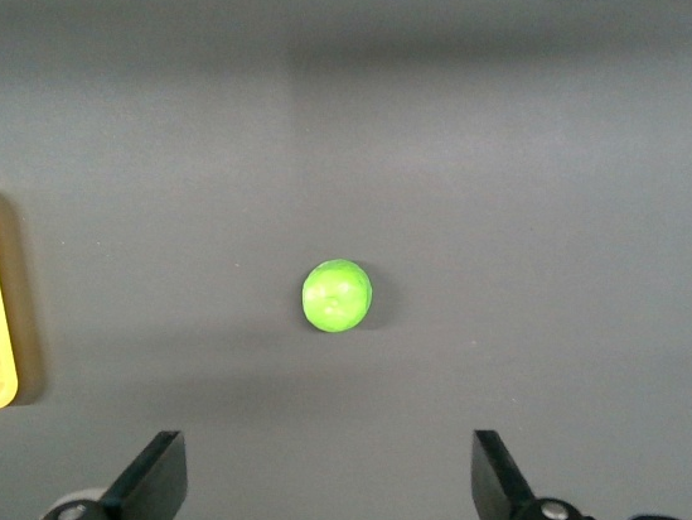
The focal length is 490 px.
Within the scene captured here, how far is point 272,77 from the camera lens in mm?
543

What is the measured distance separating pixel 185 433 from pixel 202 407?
0.043 m

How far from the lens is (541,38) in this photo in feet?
1.726

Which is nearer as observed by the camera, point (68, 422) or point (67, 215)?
point (67, 215)

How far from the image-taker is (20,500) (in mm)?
629

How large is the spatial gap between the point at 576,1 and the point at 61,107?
57.8 centimetres

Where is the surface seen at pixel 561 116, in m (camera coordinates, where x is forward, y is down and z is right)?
(0.536, -0.157, 0.237)

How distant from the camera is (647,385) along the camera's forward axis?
1.879 feet

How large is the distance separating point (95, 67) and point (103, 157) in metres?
0.098

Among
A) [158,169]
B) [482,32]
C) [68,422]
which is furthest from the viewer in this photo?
[68,422]

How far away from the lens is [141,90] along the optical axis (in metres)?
0.551

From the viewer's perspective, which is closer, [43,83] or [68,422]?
[43,83]

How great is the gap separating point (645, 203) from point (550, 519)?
547 mm

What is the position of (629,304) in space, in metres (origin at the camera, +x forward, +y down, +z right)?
(0.560, 0.052, 0.331)

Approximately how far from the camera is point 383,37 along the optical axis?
53.3 centimetres

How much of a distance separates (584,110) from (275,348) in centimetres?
44.3

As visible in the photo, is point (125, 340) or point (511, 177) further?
point (125, 340)

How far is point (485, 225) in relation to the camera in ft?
1.821

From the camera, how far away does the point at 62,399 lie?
60.7 centimetres

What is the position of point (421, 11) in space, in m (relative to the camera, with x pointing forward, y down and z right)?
(0.528, -0.265, 0.081)

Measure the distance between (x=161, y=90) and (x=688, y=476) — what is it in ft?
2.558

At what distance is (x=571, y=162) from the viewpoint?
54.2 cm

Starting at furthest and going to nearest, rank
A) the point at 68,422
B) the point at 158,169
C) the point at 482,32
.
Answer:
the point at 68,422 > the point at 158,169 > the point at 482,32
